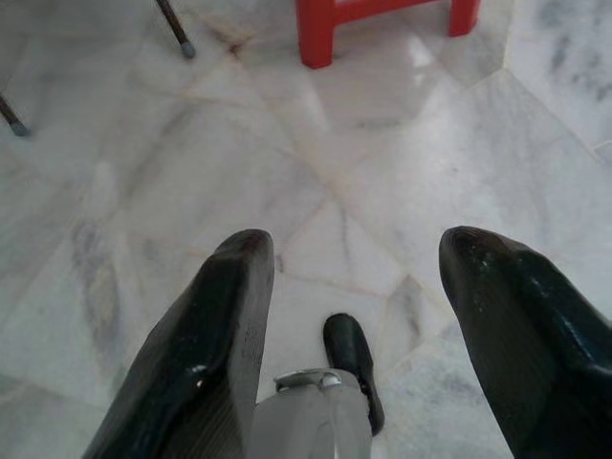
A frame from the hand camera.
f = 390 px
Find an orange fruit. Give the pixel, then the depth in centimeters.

Not visible.

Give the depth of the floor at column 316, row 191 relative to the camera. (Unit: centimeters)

~70.9 centimeters.

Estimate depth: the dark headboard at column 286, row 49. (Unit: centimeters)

No dark headboard in view.

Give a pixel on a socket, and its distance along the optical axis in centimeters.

No socket in this image.

